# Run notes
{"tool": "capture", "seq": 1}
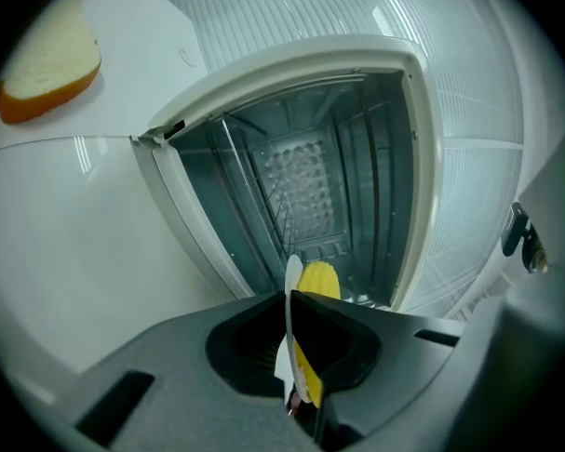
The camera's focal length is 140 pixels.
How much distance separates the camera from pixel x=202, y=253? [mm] 163
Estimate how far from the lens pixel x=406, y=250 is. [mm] 144
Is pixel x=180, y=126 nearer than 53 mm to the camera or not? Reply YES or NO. NO
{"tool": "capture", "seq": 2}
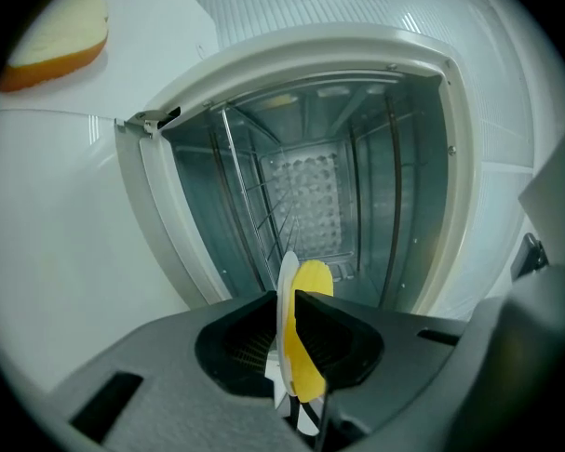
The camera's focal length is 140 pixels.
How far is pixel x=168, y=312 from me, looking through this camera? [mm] 102
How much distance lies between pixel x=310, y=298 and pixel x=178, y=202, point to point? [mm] 127
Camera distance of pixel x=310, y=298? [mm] 84
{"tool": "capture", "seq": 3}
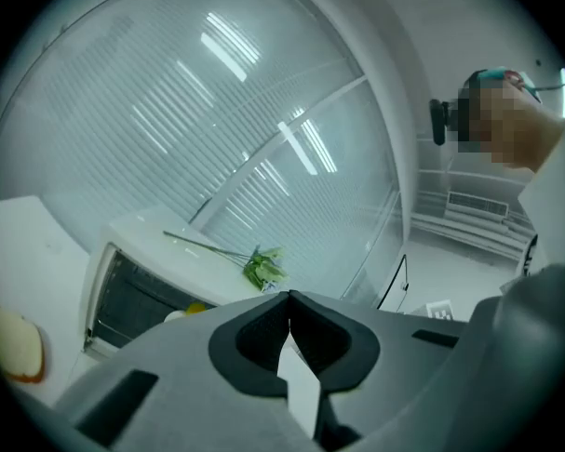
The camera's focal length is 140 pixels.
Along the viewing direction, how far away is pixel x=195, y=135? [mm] 336
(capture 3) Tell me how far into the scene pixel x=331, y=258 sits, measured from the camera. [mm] 797
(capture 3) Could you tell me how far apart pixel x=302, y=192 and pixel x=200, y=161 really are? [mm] 402
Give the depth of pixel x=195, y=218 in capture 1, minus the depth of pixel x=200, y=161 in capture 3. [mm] -221
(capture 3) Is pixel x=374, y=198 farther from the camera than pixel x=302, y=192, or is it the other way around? pixel x=374, y=198
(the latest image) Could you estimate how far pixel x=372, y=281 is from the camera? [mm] 1311
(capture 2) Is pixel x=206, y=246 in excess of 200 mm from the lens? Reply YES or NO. NO
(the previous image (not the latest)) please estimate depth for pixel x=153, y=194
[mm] 94
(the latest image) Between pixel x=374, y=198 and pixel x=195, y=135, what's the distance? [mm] 1129
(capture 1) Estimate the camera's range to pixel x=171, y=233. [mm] 135
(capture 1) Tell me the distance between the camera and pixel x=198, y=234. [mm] 151
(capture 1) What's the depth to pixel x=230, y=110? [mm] 103
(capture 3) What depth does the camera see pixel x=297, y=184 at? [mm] 561
